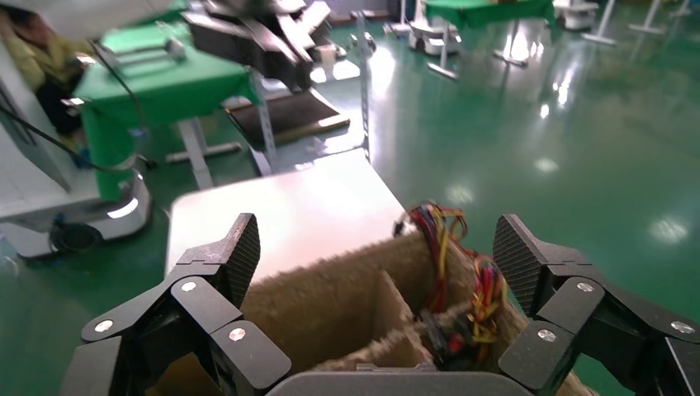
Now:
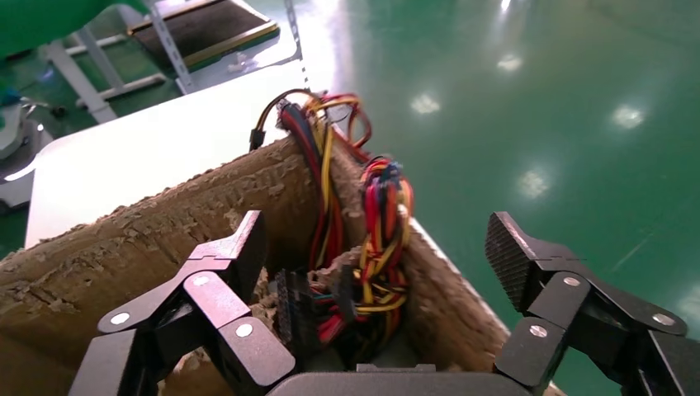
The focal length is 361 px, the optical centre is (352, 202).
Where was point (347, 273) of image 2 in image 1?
[462, 317]
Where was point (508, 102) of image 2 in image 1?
[545, 203]
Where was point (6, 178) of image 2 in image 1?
[109, 215]
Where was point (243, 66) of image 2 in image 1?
[318, 148]
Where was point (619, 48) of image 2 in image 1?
[652, 165]
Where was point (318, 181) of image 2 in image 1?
[436, 261]
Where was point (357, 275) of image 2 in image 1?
[470, 318]
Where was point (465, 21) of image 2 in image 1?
[507, 126]
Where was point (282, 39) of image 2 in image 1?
[351, 129]
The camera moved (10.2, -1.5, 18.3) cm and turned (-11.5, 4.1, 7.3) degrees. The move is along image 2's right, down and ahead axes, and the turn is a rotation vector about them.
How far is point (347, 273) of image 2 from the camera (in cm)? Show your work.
Same point in image 1: (462, 317)
Lens distortion: small
Without the rotation = (462, 317) rotated by (11.5, -4.1, -7.3) degrees = (439, 228)
Shift in x = 439 − 347 = 92 px
Pixels from centre = 439 − 352 = 87 px
Depth = (focal length × move right − pixels from centre × move ahead) ÷ shift = (361 × 10.2 − 87 × 18.3) ÷ 92 = (3682.2 − 1592.1) ÷ 92 = 2090.1 ÷ 92 = 22.7 cm
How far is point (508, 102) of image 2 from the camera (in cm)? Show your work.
Same point in image 1: (545, 203)
Lens distortion: small
Without the rotation = (545, 203) rotated by (11.5, -4.1, -7.3) degrees = (511, 108)
Shift in y = 108 − 102 = 6 px, too small to triangulate
Depth by eye ≈ 178.7 cm
